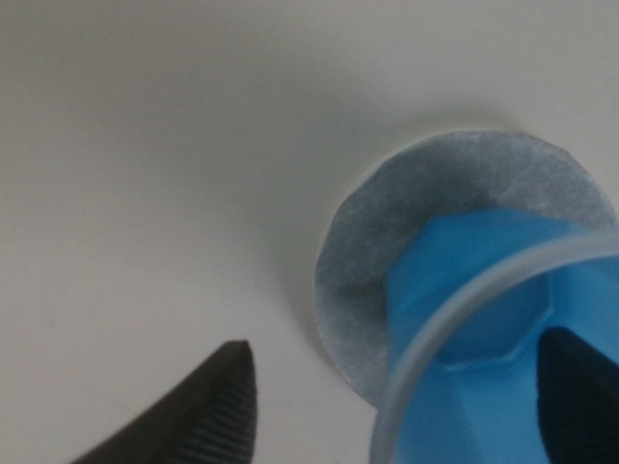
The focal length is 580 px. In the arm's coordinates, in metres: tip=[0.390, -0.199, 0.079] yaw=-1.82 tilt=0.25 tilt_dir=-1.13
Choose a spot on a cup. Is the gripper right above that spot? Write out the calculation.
Cup: at (488, 279)
Going straight down, the gripper lands at: (367, 316)
Error right in the picture: about 0.033 m
Error up in the picture: about 0.009 m
Picture right, in the arm's axes = (cos(yaw), sin(yaw)) = (cos(-1.82), sin(-1.82)) = (-0.247, -0.969)
Picture up, in the arm's axes = (-sin(yaw), cos(yaw)) = (0.969, -0.247)
Move = error right * picture right + error up * picture up = 0.033 * (-0.247, -0.969) + 0.009 * (0.969, -0.247) = (0.001, -0.034) m
New position = tip + move = (0.390, -0.199) + (0.001, -0.034) = (0.391, -0.233) m
Distance to move = sqrt(0.001^2 + (-0.034)^2) = 0.034 m
Lined up (within 0.02 m)? 0.034 >= 0.02, so no
